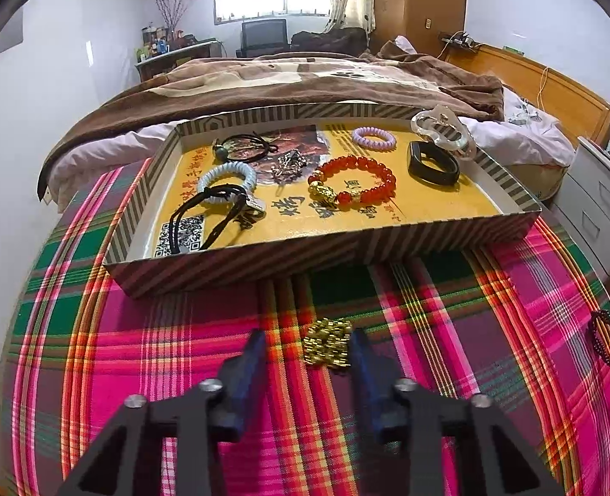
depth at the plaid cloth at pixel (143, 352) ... 118mm
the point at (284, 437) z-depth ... 92mm
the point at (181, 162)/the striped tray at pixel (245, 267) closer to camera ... The striped tray at pixel (245, 267)
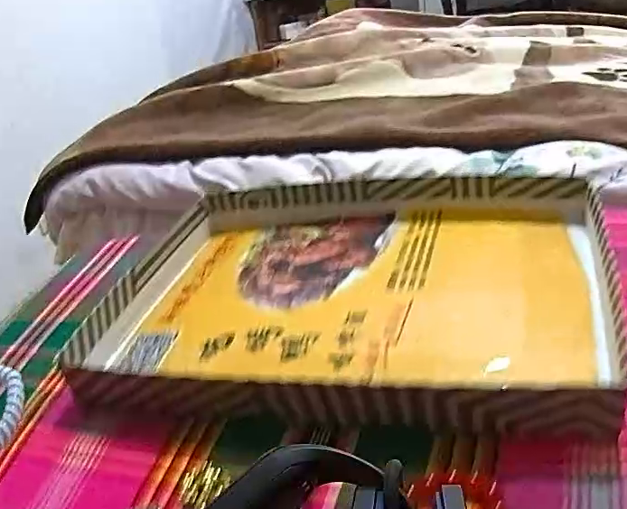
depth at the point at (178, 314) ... 394mm
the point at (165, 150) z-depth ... 867mm
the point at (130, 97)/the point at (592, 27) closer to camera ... The point at (592, 27)
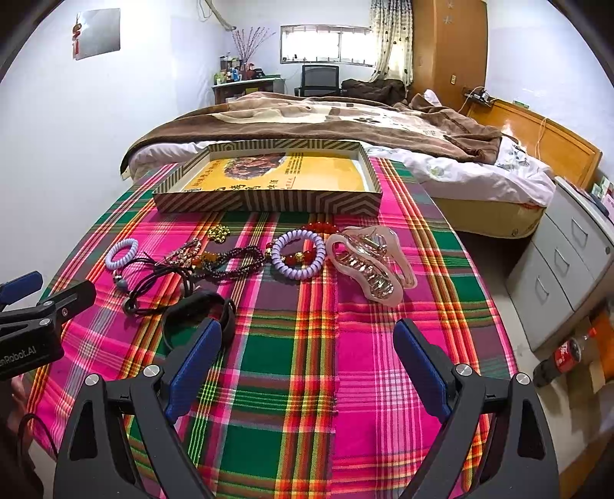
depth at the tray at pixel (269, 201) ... 288mm
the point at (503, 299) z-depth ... 768mm
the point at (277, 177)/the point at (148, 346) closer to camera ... The point at (148, 346)
